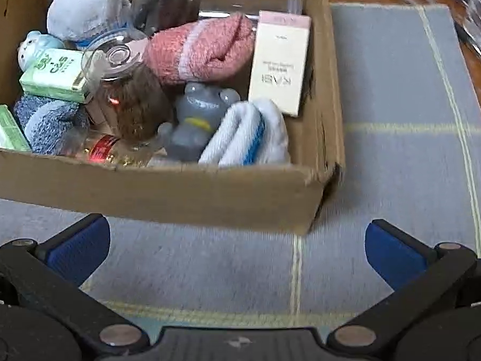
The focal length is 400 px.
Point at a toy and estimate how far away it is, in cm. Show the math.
Position in the image: (203, 105)
Edges: (168, 156), (216, 87)
Span in pixels = √((216 − 168)² + (156 − 87)²) = 84 px
Physical span ≈ 6.4 cm
Depth = focal length × physical span ÷ span in pixels = 400 × 6.4 ÷ 84 = 30.5 cm
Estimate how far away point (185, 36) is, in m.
0.297
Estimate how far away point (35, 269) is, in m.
0.074
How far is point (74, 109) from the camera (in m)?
0.290
